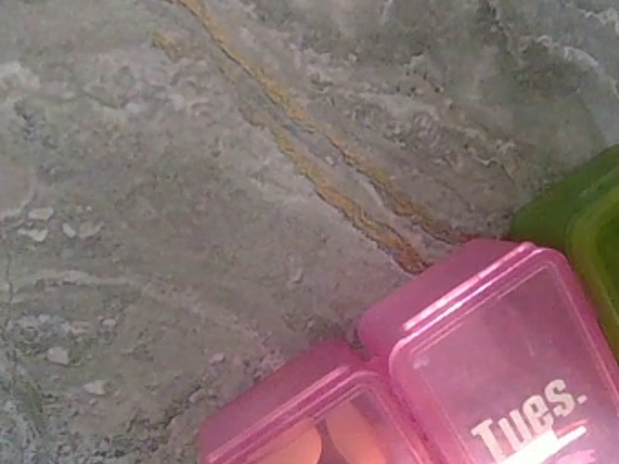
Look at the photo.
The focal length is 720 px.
Estimate the distance from the camera to the point at (366, 42). No need to be exact. Spell it out. -> One hundred eight millimetres
Is it the point at (554, 48) or the point at (349, 393) that's farther from the camera? -> The point at (554, 48)
Can you tell how far the point at (373, 256) is from the camera? No need to be exact. Spell it out. -> One hundred eleven millimetres
Please identify which of the point at (546, 187) and the point at (395, 362) is nearest the camera. -> The point at (395, 362)
How far away from the viewer does the point at (20, 103) sit? No need to be exact. Spell it out. -> Ninety-nine millimetres
